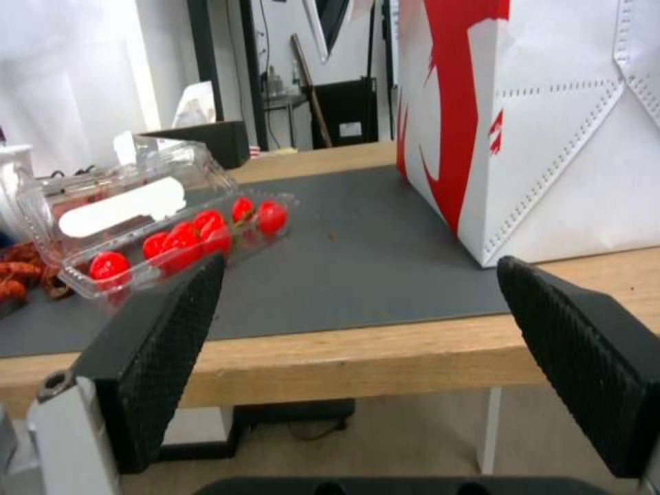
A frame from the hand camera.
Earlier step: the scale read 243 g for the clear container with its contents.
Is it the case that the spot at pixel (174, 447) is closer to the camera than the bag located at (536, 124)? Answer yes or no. No.
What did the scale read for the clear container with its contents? The scale read 243 g.
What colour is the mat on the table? The mat is dark grey.
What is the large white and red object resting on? It is resting on the table, partly on the dark mat.
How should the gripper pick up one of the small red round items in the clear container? Grip it gently with light force so that it doesn't get crushed.
